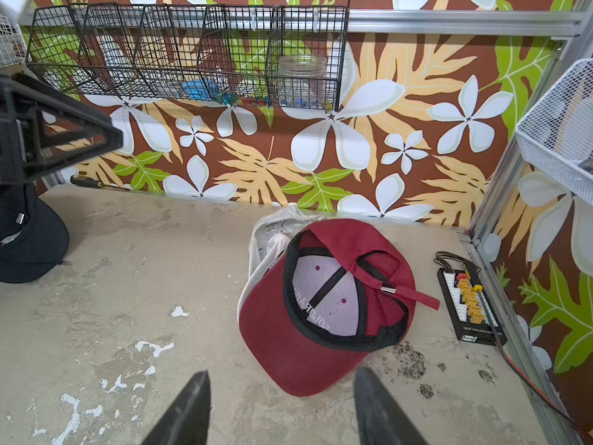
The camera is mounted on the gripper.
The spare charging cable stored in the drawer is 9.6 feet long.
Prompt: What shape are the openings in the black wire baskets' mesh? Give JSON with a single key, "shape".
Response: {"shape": "rectangular"}

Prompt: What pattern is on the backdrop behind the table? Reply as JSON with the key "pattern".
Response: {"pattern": "large flowers and leaves"}

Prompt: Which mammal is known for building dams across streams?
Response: The beaver

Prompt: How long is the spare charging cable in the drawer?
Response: The spare charging cable is 9.6 feet long.

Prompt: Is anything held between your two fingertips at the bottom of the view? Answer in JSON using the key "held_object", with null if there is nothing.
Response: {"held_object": null}

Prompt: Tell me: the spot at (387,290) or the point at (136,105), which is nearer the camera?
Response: The spot at (387,290) is in front.

